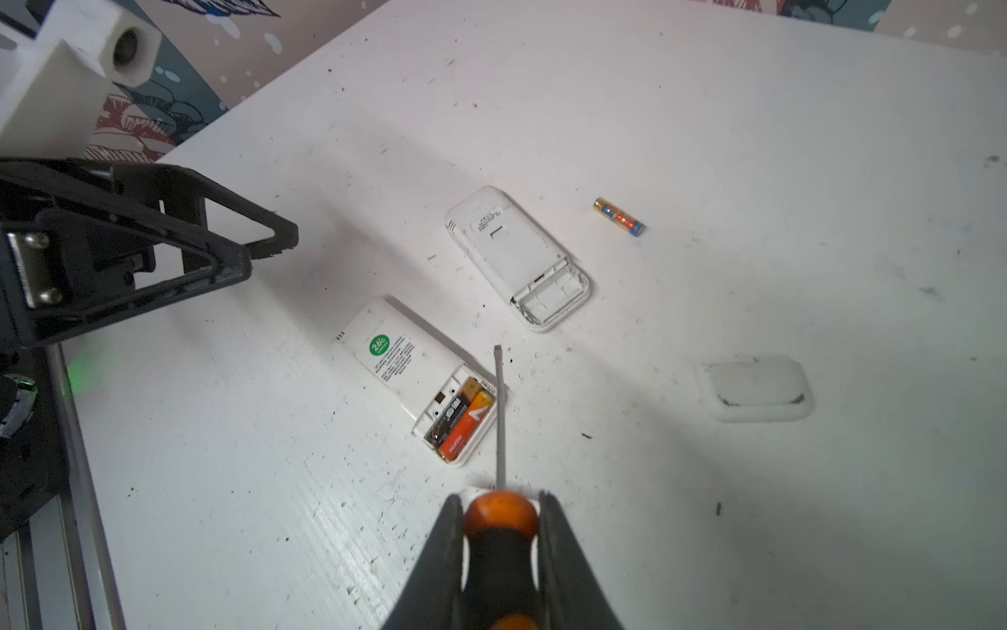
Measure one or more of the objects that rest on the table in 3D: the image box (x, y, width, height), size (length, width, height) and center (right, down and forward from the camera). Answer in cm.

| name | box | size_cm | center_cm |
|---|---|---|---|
| white plastic battery cover | [445, 186, 146, 147] | [12.4, 5.5, 1.7] | [0.7, -4.3, 27.2] |

